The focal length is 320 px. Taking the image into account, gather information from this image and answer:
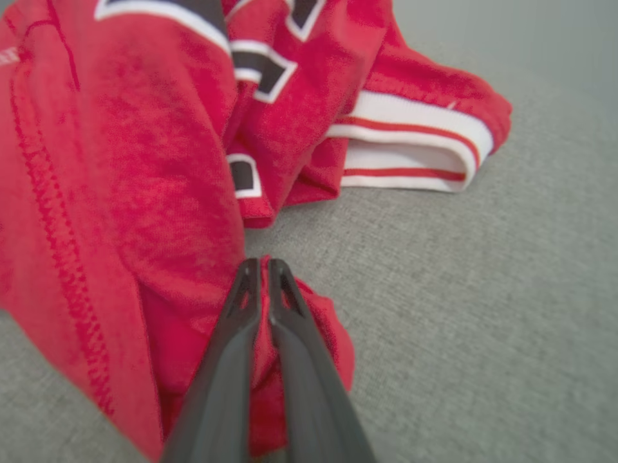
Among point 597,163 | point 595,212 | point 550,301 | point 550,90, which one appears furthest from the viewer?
point 550,90

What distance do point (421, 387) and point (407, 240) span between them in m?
0.047

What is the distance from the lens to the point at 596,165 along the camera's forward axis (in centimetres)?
15.9

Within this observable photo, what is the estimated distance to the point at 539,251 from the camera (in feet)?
0.386

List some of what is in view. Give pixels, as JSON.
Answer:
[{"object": "crumpled red jersey", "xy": [118, 161]}]

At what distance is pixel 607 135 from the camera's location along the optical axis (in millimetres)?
180

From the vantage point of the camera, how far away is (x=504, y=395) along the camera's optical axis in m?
0.085

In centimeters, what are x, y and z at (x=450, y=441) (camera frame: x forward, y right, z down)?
(7.7, 3.4, 5.1)

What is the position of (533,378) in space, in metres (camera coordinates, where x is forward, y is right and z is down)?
(0.089, 0.062, 0.040)

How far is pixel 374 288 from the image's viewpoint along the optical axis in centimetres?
9.8

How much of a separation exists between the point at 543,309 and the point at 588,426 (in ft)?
0.108

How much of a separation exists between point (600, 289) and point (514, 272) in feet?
0.102

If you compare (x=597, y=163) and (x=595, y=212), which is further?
(x=597, y=163)

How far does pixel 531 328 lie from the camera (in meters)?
0.099

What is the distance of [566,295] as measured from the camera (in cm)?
10.8

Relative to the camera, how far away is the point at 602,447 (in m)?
0.082

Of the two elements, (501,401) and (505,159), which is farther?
(505,159)

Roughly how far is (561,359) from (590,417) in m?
0.016
